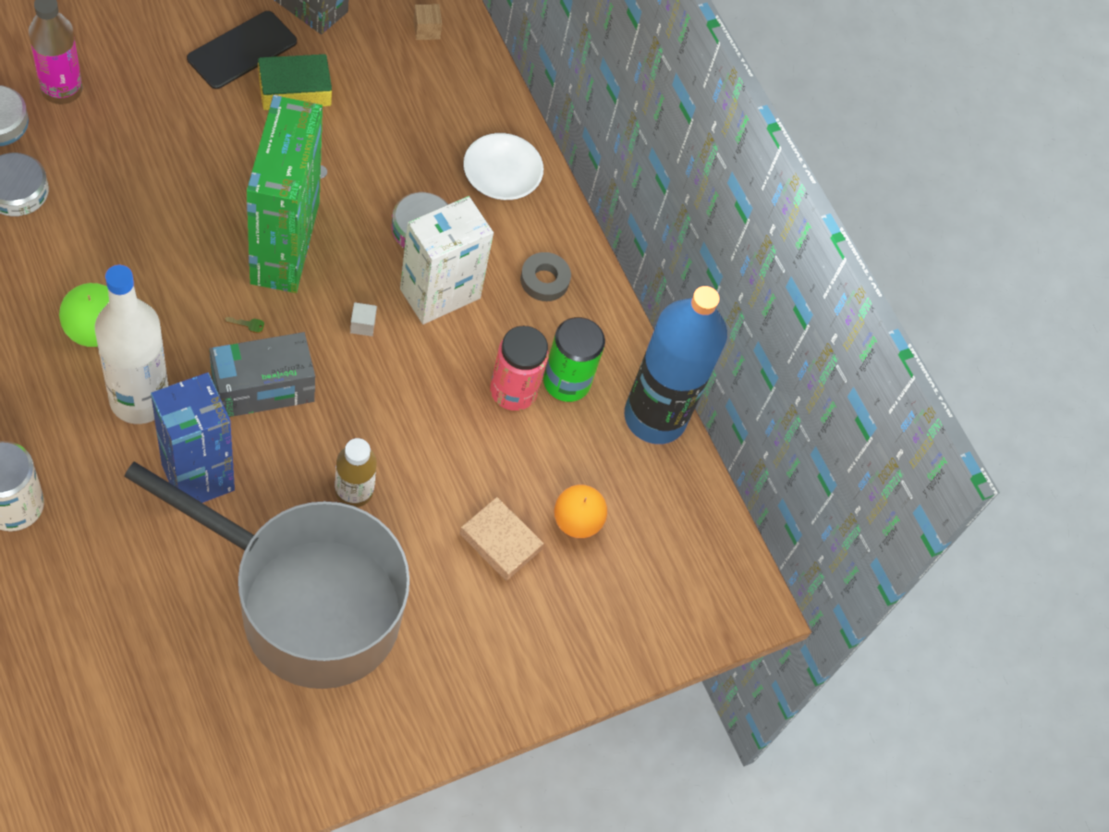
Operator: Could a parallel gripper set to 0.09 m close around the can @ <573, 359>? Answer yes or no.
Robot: Yes
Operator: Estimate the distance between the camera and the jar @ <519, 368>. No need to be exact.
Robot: 2.2 m
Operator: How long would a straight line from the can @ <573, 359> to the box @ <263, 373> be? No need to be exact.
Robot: 0.4 m
